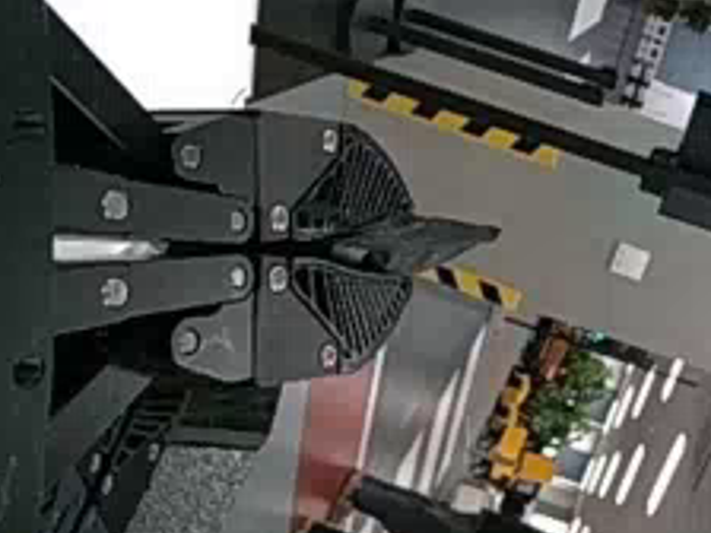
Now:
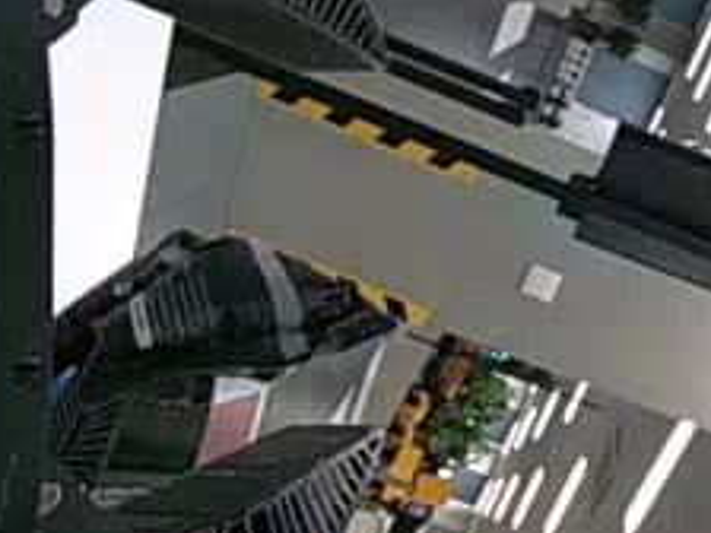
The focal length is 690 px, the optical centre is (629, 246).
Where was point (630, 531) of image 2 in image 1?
out of view
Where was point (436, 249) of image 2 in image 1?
[525, 233]
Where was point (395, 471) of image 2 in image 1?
[501, 450]
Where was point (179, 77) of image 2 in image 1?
[269, 82]
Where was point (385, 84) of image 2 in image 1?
[467, 74]
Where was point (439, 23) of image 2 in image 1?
[516, 12]
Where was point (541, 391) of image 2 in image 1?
[637, 370]
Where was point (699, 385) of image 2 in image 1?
out of view
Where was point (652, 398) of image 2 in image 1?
out of view
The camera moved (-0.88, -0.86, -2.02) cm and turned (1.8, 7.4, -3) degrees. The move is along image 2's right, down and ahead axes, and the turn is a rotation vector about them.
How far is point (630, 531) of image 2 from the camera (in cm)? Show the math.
Match in image 1: out of view, so can't triangulate
Depth by eye ~ 541.6 cm
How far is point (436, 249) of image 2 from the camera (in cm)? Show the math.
Match in image 1: (525, 233)
Lens distortion: small
Without the rotation = (525, 233) rotated by (-1.8, -7.4, 3) degrees = (432, 247)
Parallax in x = 432 - 436 = -4 px, too small to triangulate
Depth by eye ~ 249.1 cm
